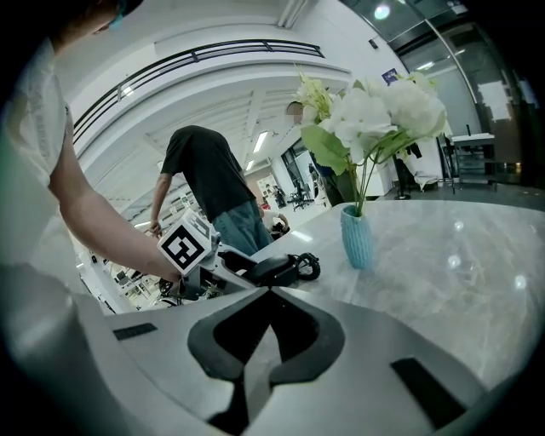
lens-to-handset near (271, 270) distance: 23.0 centimetres
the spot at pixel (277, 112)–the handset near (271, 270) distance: 344.0 centimetres
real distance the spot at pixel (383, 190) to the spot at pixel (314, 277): 279.2 centimetres
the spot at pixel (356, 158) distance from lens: 8.7 centimetres
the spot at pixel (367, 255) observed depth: 19.7 centimetres
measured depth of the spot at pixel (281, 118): 282.0 centimetres
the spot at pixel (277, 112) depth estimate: 249.2 centimetres
